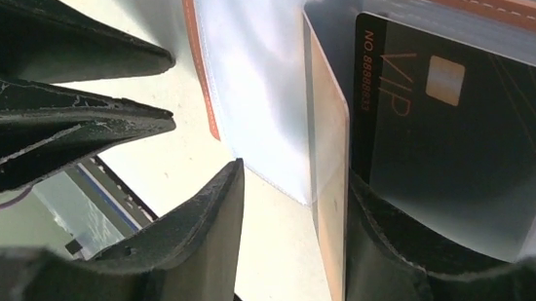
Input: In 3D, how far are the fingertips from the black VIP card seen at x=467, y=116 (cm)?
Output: 7
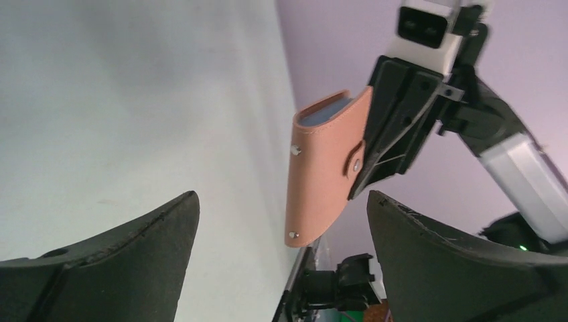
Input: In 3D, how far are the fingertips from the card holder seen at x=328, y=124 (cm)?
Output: 5
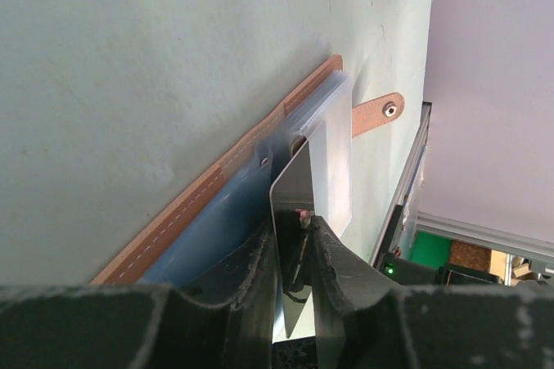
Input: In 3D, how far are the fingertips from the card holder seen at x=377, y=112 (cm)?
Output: 10
